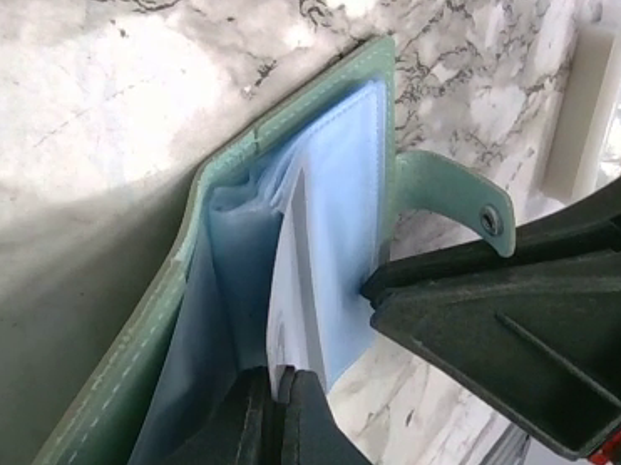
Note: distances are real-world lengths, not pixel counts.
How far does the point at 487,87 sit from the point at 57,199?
0.21 m

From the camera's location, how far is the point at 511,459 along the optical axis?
74.1cm

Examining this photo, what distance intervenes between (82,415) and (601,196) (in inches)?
6.98

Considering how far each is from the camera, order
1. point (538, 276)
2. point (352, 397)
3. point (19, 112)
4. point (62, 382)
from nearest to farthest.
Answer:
point (19, 112), point (62, 382), point (538, 276), point (352, 397)

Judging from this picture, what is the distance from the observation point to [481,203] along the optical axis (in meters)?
0.19

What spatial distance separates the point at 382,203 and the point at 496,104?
118 mm

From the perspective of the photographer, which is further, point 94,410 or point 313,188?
point 313,188

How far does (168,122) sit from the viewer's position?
0.12 meters

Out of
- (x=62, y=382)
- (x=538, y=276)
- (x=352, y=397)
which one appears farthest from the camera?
(x=352, y=397)

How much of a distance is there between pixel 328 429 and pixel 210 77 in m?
0.07

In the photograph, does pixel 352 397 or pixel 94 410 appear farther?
pixel 352 397

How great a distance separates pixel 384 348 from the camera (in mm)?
258

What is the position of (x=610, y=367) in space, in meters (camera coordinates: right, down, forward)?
(0.088, 0.039, 0.189)

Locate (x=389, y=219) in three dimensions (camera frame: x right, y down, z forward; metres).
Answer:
(0.024, -0.004, 0.206)

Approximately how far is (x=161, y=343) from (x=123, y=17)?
0.182 ft

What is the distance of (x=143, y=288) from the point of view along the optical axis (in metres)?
0.13

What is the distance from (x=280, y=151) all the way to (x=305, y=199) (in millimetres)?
13

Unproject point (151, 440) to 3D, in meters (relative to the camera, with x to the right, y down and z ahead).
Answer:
(-0.030, 0.039, 0.119)

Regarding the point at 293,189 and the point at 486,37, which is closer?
the point at 293,189

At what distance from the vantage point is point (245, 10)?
13.2 centimetres

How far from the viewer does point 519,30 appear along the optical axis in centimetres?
28.4

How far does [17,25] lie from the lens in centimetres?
9.2

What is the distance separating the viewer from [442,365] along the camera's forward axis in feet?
0.63
